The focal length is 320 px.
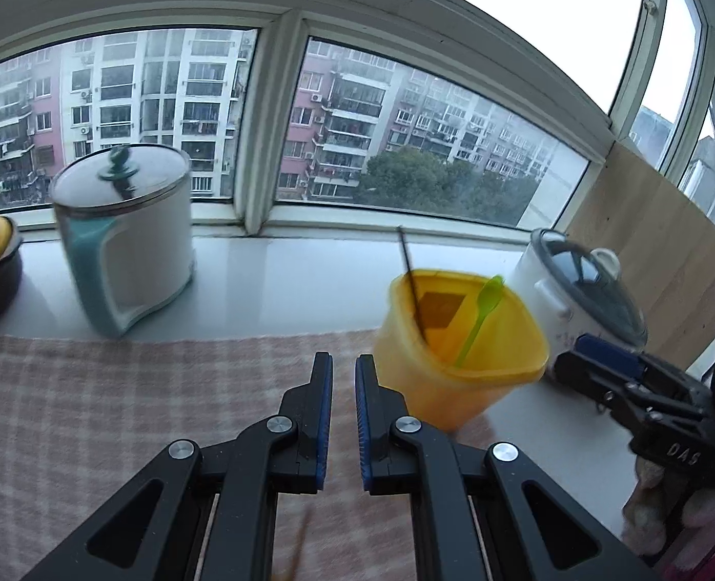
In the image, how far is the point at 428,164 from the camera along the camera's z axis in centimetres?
56.9

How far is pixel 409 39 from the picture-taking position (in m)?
0.32

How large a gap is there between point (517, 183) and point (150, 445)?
846 millimetres

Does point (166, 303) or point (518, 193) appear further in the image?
point (518, 193)

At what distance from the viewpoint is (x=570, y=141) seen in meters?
0.57

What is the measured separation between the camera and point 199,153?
1.348 feet

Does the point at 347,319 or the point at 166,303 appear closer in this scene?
the point at 166,303

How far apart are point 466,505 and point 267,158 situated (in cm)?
44.9

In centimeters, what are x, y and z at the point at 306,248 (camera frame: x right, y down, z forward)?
(-7.9, -6.6, 49.0)

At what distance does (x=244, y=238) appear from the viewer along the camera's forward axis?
0.47 meters

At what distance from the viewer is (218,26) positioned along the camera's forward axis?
0.901 ft

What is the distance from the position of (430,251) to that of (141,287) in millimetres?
496

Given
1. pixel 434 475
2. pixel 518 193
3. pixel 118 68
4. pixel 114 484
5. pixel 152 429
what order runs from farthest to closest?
pixel 518 193, pixel 118 68, pixel 152 429, pixel 114 484, pixel 434 475

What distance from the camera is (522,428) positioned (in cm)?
34.2

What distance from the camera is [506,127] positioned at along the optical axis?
1.800 feet

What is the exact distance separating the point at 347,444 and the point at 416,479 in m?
0.24

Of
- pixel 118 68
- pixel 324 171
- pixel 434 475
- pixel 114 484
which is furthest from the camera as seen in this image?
pixel 324 171

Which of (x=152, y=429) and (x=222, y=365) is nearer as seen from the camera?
(x=152, y=429)

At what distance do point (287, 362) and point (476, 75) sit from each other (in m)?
0.50

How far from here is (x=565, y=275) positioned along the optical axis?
1.180 ft

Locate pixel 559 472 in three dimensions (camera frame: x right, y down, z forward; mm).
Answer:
(269, 239, 300)

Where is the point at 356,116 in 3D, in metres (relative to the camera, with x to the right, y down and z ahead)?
(0.002, -0.280, 0.455)

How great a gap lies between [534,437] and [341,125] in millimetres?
539
